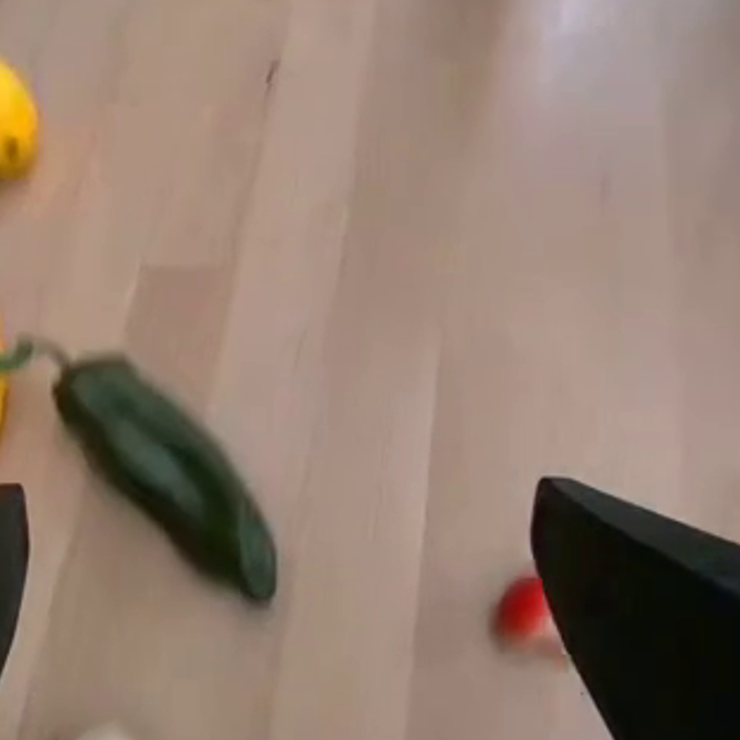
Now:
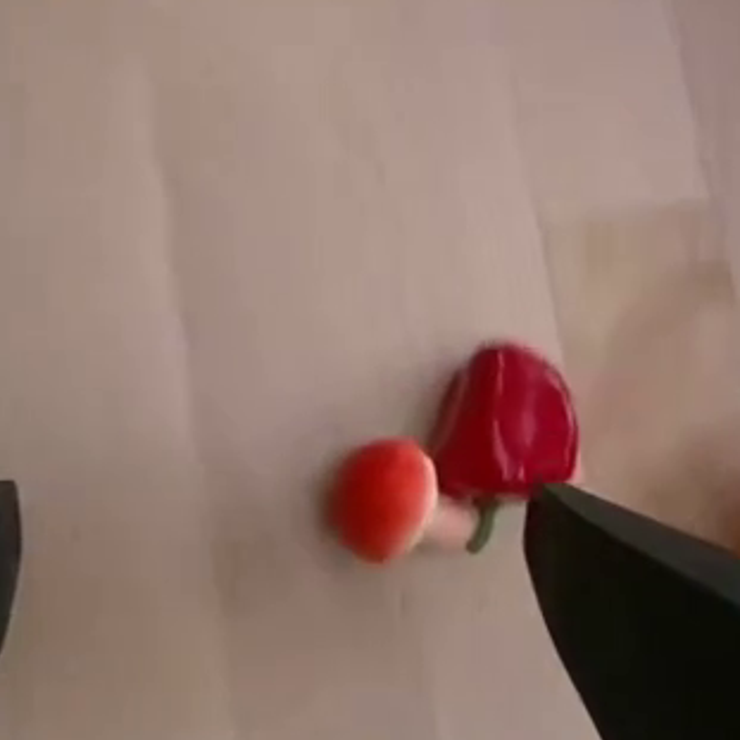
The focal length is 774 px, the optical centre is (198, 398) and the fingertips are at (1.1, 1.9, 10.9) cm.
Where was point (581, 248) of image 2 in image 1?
[722, 496]
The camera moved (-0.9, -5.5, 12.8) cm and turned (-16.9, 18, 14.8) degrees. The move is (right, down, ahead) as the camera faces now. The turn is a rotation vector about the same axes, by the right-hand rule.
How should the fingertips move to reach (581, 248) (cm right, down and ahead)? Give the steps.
In image 1: (722, 496)
Lens distortion: small
Corrected for the turn = (722, 496) rotated by (16.9, -18, -14.8) degrees = (410, 176)
Parallax in x = 410 − 581 = -171 px
Pixels from centre = 410 − 198 = 212 px
Depth = (focal length × move right − pixels from centre × move ahead) / parallax = (774 × (-0.9) − 212 × 12.8) / (-171) = (-696.6 − 2713.6) / (-171) = -3410.2 / (-171) = 19.9 cm
Right of the camera = (x − centre x) × depth / focal length = (581 − 198) × 19.9 / 774 = 9.8 cm
Down from the camera = (y − centre y) × depth / focal length = (248 − 398) × 19.9 / 774 = -3.9 cm
Offset = (right, down, depth) − fingertips = (9.8, -3.9, 19.9) − (1.1, 1.9, 10.9) = (8.7, -5.8, 9.0) cm
Between the fingers? no
